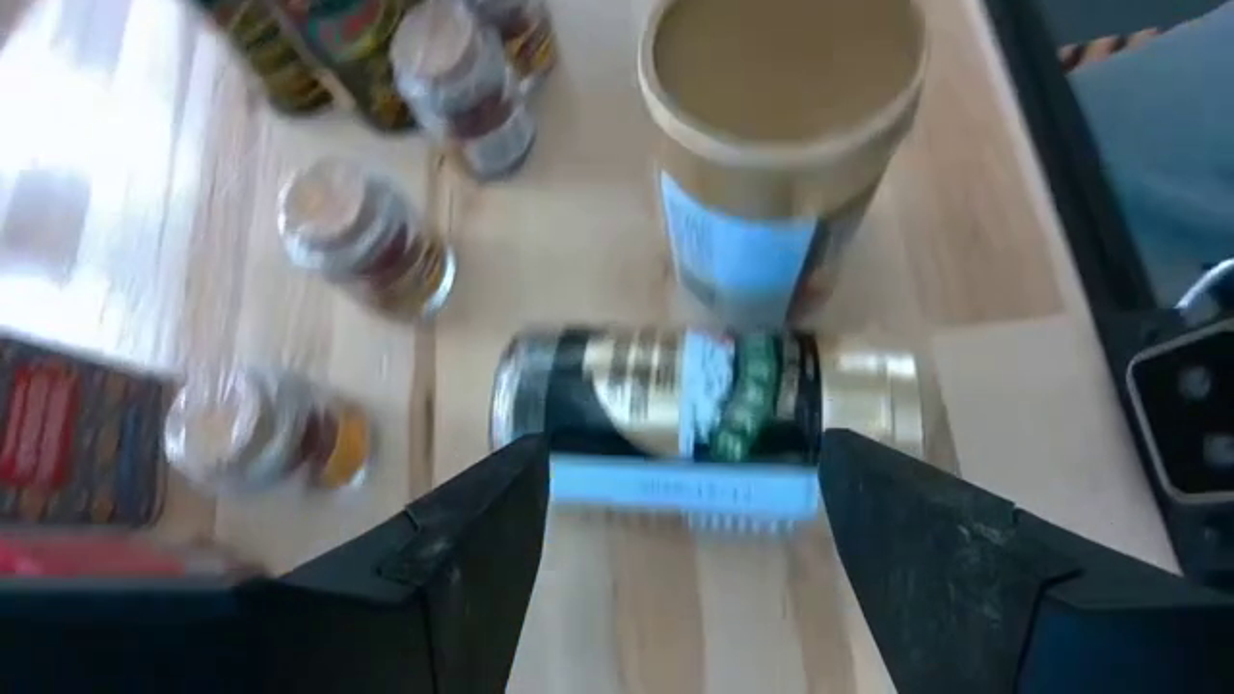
From the image, estimate how long the tan-lidded jar at <357, 240> really is. Answer in meters. A rough figure will do. -> 0.07 m.
Say the depth of the tan-lidded jar at <357, 240>. Answer in meters. A rough figure will do. -> 0.20 m.
How wide should I open the fingers to get around the tan-lidded jar at <357, 240> in meters? A rough figure will do. -> 0.04 m.
